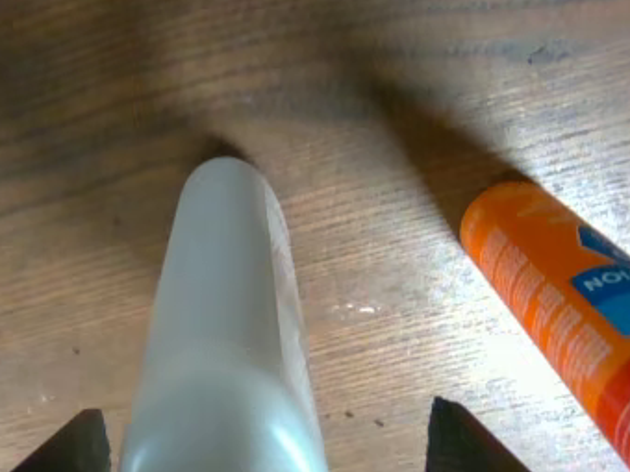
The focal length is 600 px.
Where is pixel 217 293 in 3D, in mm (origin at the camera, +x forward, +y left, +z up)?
(104, 17, -10)

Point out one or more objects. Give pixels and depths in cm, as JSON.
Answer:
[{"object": "white bottle", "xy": [221, 317], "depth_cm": 9.8}]

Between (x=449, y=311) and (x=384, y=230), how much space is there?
0.04 m

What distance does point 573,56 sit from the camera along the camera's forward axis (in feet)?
0.53

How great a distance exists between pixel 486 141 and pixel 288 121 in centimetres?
5.4

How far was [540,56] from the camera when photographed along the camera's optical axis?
161mm

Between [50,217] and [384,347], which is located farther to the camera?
[384,347]

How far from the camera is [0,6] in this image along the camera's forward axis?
13.7 centimetres

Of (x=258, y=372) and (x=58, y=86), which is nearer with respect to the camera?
(x=258, y=372)

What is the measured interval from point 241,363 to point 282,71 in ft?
0.29

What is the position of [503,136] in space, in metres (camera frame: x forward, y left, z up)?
(0.169, -0.050, 0.027)

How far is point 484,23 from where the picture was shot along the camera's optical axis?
0.509 ft

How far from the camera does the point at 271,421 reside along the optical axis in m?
0.08

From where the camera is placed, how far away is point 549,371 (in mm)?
207

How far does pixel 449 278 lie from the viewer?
0.19 metres

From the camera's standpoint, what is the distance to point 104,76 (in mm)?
148

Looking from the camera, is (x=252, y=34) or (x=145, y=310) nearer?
(x=252, y=34)
